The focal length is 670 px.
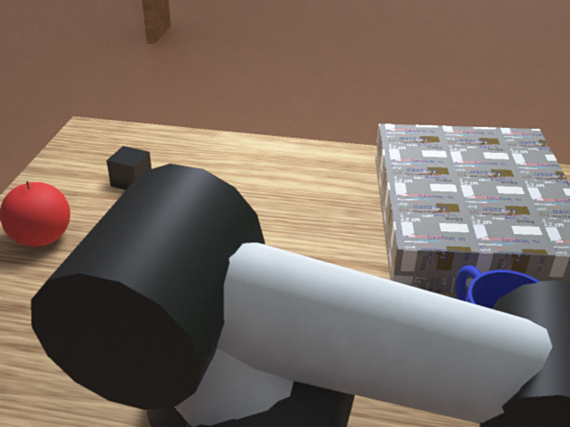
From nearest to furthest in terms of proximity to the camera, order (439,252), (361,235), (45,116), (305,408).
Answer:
(305,408) → (439,252) → (361,235) → (45,116)

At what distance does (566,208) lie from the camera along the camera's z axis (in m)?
0.738

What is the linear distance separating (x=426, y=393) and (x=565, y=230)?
40.5cm

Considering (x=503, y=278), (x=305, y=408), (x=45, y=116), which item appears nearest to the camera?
(x=305, y=408)

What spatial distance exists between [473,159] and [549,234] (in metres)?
0.156

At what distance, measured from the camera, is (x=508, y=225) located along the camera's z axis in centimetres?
71.1

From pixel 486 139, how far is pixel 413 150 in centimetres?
10.4

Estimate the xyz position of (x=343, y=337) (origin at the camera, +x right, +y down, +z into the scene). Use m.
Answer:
(0.031, 0.066, 0.355)

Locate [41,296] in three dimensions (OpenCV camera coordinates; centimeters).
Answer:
(-11.6, 4.0, 31.8)

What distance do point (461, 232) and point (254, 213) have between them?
0.381 m

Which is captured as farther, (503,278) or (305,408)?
(503,278)

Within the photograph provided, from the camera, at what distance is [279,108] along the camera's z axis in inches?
96.26

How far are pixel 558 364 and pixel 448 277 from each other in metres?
0.311

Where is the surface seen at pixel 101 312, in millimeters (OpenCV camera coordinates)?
(-86, 46, 312)

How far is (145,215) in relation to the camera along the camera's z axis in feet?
1.104

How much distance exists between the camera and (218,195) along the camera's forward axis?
36.3 centimetres

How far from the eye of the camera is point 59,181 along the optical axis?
871 mm

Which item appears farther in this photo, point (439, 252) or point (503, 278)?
point (439, 252)

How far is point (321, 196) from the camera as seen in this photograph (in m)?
0.853

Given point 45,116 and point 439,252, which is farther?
point 45,116

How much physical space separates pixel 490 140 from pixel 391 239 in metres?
0.236

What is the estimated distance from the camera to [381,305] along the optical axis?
36.7 cm

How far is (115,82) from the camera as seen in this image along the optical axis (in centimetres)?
260.4
